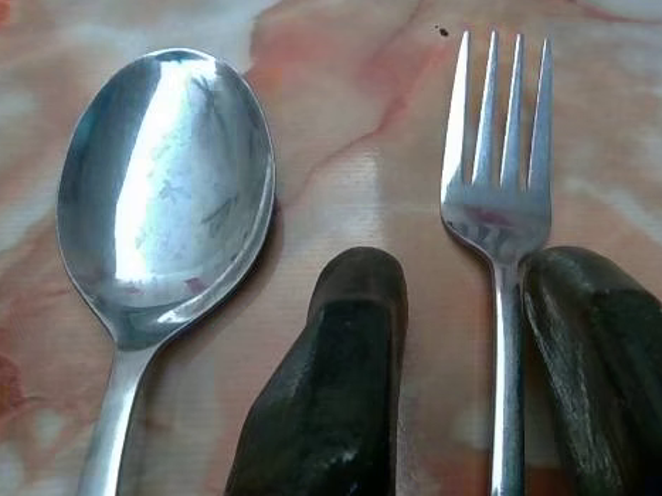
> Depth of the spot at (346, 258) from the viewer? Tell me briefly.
10.9 cm or so.
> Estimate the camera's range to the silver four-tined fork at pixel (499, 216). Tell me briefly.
About 11.9 cm.
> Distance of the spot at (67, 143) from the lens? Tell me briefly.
13.8 cm or so.
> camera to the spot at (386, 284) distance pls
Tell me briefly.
9.7 cm from the camera.
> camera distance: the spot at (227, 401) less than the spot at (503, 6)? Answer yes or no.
yes
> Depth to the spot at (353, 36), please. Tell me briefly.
Depth: 15.9 cm.
